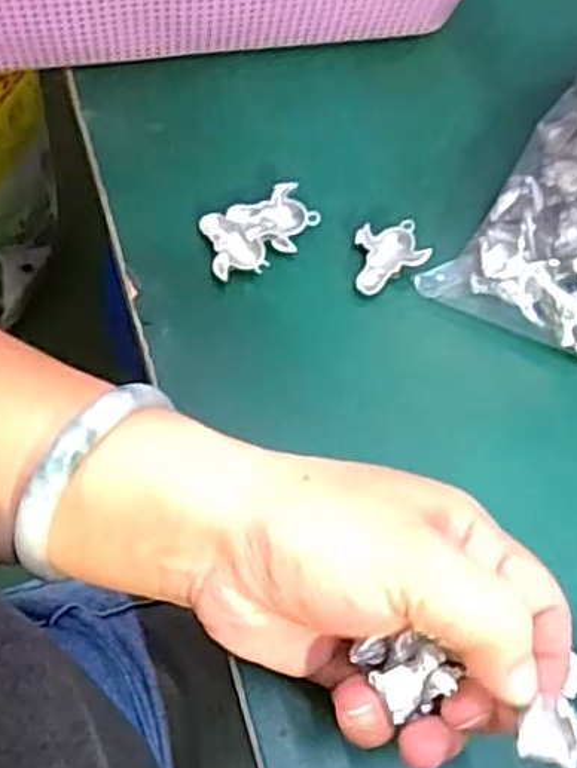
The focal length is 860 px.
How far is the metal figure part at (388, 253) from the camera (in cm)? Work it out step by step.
Edges: (358, 248), (431, 248)
Actual size ≈ 2.9 cm
Size in pixels = 431 − 358 = 73 px
Distance = focal length × actual size ÷ size in pixels = 860 × 2.9 ÷ 73 = 34.2 cm
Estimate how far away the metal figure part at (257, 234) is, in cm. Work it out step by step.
Edges: (211, 263), (321, 216)
Actual size ≈ 4.8 cm
Size in pixels = √((321 − 211)² + (263 − 216)²) = 120 px
Distance = focal length × actual size ÷ size in pixels = 860 × 4.8 ÷ 120 = 34.4 cm
